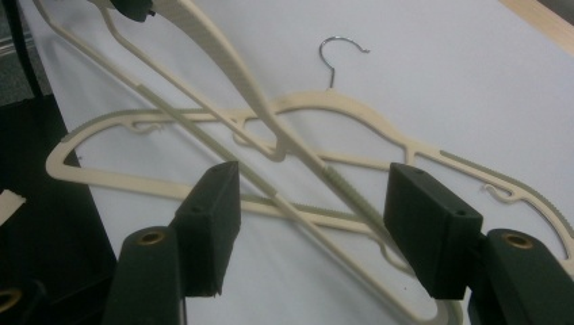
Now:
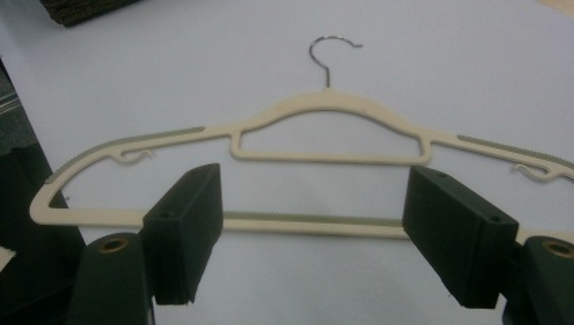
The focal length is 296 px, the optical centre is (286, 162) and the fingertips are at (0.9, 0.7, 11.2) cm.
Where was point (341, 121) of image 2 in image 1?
[338, 121]
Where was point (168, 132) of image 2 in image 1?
[178, 109]
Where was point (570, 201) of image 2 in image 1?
[525, 222]
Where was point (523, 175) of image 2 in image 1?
[490, 194]
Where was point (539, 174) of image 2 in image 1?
[504, 195]
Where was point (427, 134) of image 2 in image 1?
[412, 145]
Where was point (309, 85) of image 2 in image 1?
[313, 83]
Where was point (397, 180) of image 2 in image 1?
[379, 183]
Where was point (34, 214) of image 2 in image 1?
[49, 169]
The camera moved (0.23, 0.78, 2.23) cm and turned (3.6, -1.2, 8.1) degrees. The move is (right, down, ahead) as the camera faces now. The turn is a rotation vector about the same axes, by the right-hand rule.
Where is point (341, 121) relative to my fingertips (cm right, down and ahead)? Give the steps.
Same point in image 1: (338, 121)
Lens distortion: small, but the point shifts too little to triangulate reliably
Depth by eye ≈ 24.6 cm
Right of the camera = (x - centre x) × depth / focal length = (341 - 286) × 24.6 / 296 = 4.6 cm
Down from the camera = (y - centre y) × depth / focal length = (121 - 162) × 24.6 / 296 = -3.4 cm
Offset = (right, down, depth) - fingertips = (4.6, -3.4, 24.6) - (0.9, 0.7, 11.2) = (3.7, -4.1, 13.4) cm
Between the fingers? no
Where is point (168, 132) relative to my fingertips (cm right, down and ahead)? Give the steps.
Same point in image 1: (178, 109)
Lens distortion: small
Without the rotation = (178, 109) rotated by (-3.6, 1.2, -8.1) degrees = (181, 143)
Disparity in x = 181 - 168 = 13 px
Pixels from centre = 181 - 286 = -105 px
Depth = (focal length × move right - pixels from centre × move ahead) / disparity = (296 × 0.23 - (-105) × 2.23) / 13 = (68.08 - (-234.15)) / 13 = 302.23 / 13 = 23.2 cm
Right of the camera = (x - centre x) × depth / focal length = (168 - 286) × 23.2 / 296 = -9.2 cm
Down from the camera = (y - centre y) × depth / focal length = (132 - 162) × 23.2 / 296 = -2.4 cm
Offset = (right, down, depth) - fingertips = (-9.2, -2.4, 23.2) - (0.9, 0.7, 11.2) = (-10.1, -3.1, 12.0) cm
Between the fingers? no
